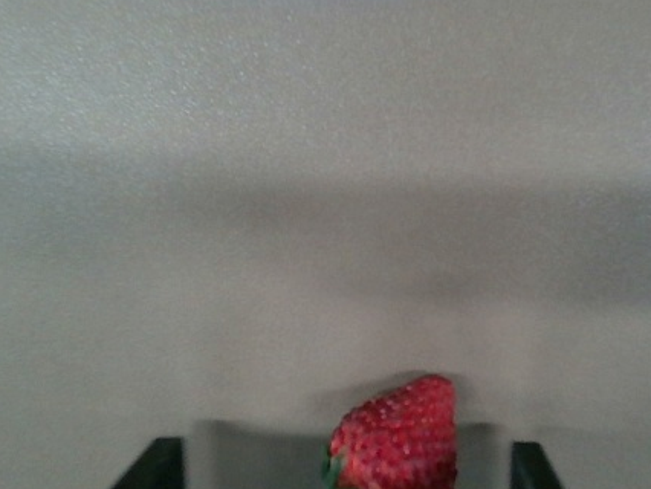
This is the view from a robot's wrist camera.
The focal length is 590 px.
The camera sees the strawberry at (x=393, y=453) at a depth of 13.0 cm.
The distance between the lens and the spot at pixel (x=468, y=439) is 15.0 cm.
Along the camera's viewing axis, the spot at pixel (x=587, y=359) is 14.3 cm out.
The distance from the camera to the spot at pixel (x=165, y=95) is 14.8 cm.
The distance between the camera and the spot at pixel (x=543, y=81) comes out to 13.4 cm.
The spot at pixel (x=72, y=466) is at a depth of 16.7 cm.
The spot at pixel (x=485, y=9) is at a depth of 13.4 cm.
